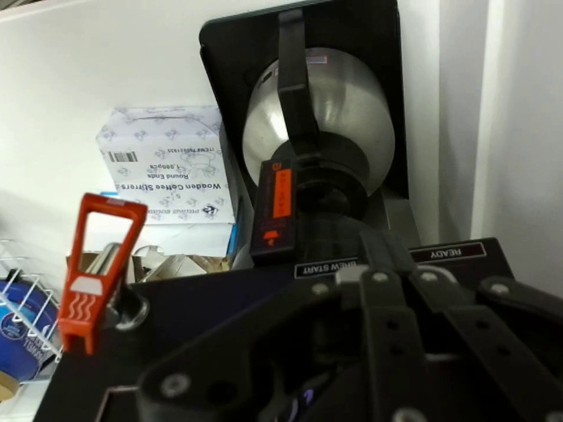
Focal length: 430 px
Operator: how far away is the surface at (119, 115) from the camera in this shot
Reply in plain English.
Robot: It's 53.4 centimetres away.
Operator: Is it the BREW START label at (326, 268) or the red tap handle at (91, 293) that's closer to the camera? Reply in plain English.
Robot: The red tap handle, by the look of it.
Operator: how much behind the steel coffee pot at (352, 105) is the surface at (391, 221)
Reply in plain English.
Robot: The gap is 12.5 centimetres.
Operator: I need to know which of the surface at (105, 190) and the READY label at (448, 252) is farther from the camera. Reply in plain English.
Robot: I'd go with the surface at (105, 190).
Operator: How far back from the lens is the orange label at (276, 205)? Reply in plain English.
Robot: Roughly 24.6 centimetres.
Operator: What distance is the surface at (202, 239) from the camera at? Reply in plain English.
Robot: Depth: 58.4 centimetres.
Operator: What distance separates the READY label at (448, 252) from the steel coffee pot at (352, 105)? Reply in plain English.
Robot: ~25.3 centimetres
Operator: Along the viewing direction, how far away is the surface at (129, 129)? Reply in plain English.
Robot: Maybe 51.0 centimetres.
